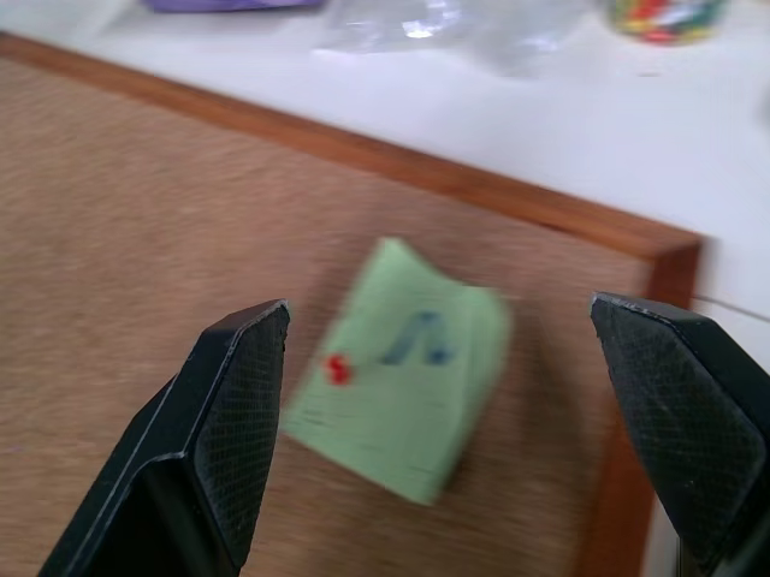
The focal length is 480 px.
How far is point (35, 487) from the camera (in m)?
0.13
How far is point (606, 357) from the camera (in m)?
0.10
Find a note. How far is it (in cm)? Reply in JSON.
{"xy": [402, 368], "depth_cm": 14.9}
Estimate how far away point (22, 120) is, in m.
0.24
